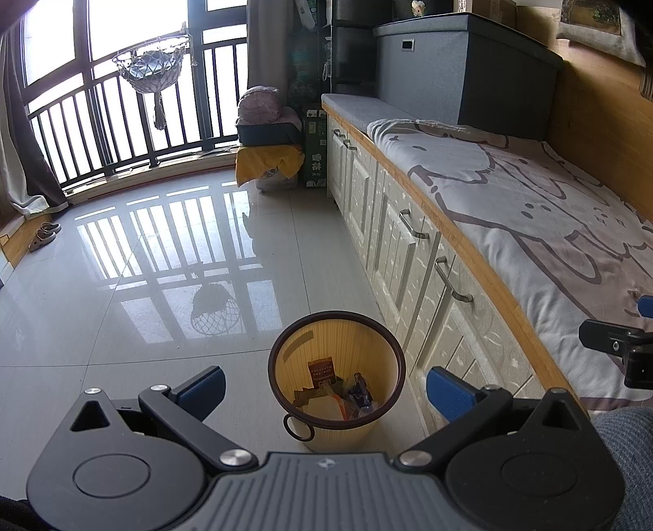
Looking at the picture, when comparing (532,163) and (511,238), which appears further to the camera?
(532,163)

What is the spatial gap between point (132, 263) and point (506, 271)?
4.519 feet

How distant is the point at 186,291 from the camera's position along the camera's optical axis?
40.68 inches

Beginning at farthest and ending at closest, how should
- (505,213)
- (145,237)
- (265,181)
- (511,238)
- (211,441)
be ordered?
(265,181)
(145,237)
(505,213)
(511,238)
(211,441)

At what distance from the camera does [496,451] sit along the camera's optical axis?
0.056 m

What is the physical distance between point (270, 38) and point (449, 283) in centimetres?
177.3

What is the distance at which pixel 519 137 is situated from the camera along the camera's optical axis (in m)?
0.664

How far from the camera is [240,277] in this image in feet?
3.560

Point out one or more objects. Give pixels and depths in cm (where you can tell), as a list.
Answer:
- glossy tiled floor (121, 327): 90.2 cm
- window (121, 102)
- bed (531, 212): 36.8 cm
- yellow bin (337, 380): 68.3 cm

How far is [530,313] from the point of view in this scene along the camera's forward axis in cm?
25.5

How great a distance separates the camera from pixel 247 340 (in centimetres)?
88.1

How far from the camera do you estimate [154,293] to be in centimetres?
102.4

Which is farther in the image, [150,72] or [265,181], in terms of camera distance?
[265,181]

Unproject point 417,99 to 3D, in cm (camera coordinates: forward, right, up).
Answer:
(80.4, 29.7, 63.9)

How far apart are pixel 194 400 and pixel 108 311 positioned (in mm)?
1154

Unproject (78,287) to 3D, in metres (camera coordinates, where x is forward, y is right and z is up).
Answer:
(1.057, -1.127, 0.046)

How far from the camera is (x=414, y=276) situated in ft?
2.017

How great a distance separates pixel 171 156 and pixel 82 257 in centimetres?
100.3
